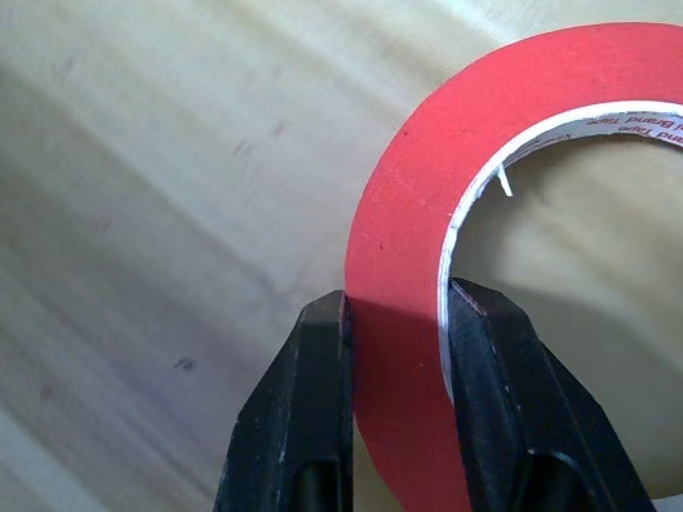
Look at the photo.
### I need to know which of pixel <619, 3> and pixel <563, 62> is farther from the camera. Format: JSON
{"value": "pixel <619, 3>"}

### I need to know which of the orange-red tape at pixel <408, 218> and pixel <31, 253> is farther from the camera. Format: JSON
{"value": "pixel <31, 253>"}

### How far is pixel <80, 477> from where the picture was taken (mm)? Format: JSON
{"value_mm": 110}

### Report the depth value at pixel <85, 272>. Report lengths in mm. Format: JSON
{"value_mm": 117}

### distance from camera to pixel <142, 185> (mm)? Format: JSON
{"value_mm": 119}

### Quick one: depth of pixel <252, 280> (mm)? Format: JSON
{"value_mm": 113}

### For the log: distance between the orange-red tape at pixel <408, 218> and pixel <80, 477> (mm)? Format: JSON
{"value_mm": 90}

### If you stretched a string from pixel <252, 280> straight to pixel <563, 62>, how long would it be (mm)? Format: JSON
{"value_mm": 77}

